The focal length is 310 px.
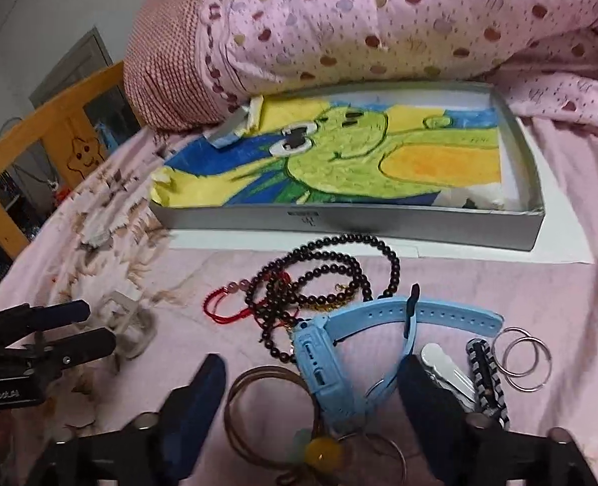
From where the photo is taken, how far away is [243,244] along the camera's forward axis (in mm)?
253

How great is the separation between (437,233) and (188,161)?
0.950 feet

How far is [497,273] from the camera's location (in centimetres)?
16.3

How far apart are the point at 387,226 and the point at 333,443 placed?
0.459 ft

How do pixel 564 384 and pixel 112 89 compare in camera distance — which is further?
pixel 112 89

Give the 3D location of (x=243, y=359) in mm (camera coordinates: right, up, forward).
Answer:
(-33, -69, 172)

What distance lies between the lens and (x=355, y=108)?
0.38 m

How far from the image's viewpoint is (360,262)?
0.20 metres

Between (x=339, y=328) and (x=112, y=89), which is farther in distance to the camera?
(x=112, y=89)

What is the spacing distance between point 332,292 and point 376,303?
0.153ft

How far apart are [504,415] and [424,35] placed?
34.4 centimetres

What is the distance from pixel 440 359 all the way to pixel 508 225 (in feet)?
0.31

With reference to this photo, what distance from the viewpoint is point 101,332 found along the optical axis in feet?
0.52

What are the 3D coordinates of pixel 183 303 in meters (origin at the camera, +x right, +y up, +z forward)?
(-0.089, -0.044, 0.221)

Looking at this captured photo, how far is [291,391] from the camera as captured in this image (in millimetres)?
151

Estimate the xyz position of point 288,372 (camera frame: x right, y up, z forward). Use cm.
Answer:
(-0.6, -7.1, 15.9)

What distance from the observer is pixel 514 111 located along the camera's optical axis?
28.8 centimetres

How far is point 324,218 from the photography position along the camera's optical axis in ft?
0.71

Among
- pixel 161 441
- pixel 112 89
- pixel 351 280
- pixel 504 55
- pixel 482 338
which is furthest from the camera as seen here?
pixel 112 89

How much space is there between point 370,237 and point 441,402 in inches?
5.81

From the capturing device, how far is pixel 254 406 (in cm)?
14.8

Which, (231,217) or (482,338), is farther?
(231,217)

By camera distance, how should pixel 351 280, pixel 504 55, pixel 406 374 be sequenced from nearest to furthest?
pixel 406 374, pixel 351 280, pixel 504 55
